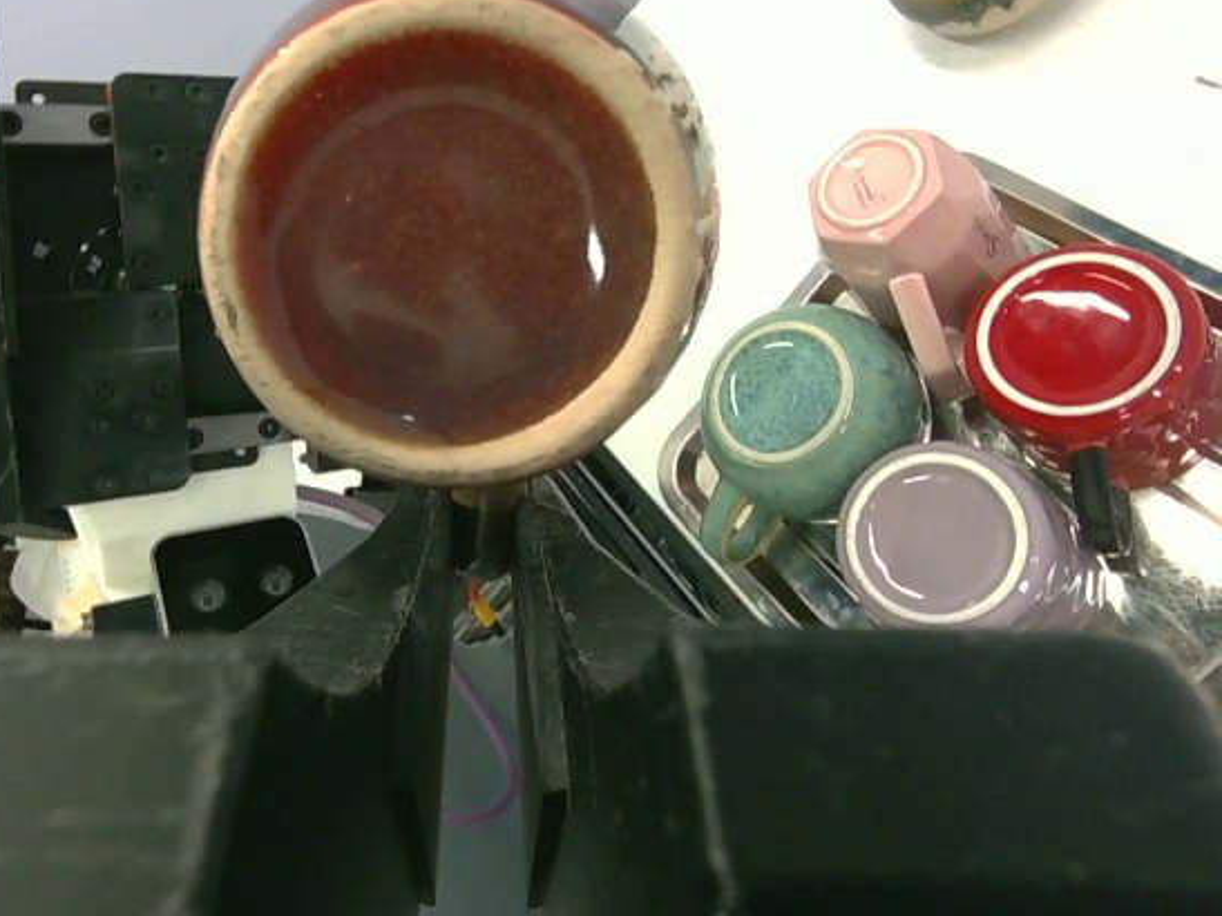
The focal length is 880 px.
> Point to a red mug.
(1089, 358)
